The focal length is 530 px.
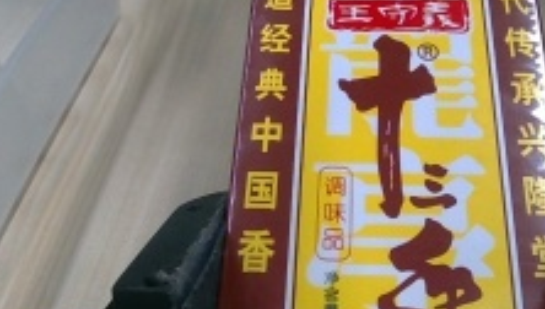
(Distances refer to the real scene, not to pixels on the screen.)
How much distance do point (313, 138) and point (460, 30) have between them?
35 millimetres

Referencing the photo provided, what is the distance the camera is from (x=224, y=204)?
0.292ft

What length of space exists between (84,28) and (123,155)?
6.2 cm

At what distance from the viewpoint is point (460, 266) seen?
0.248ft

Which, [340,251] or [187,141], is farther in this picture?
[187,141]

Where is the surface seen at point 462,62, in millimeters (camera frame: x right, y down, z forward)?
(34, -16, 92)

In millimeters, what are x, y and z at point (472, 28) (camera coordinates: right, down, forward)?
(37, -23, 96)

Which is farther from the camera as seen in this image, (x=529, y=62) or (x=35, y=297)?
(x=35, y=297)

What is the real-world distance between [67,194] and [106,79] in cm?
6.7

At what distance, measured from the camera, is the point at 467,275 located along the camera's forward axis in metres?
0.075

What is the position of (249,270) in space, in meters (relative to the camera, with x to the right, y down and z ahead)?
(-0.003, 0.018, 0.082)

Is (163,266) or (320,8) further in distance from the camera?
(320,8)

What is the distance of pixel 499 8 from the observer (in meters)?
0.097

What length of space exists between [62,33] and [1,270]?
3.80 inches

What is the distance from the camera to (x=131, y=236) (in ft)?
0.696

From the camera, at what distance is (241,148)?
0.090 m

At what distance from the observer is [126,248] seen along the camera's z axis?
20.9 centimetres

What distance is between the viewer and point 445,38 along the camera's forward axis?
9.5 cm

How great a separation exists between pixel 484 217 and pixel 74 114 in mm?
214

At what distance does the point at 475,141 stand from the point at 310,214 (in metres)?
0.030

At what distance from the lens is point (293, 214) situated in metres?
0.084

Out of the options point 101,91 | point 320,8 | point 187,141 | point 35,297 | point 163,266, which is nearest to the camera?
point 163,266

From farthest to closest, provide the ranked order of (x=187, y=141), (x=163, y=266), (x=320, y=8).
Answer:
(x=187, y=141) → (x=320, y=8) → (x=163, y=266)
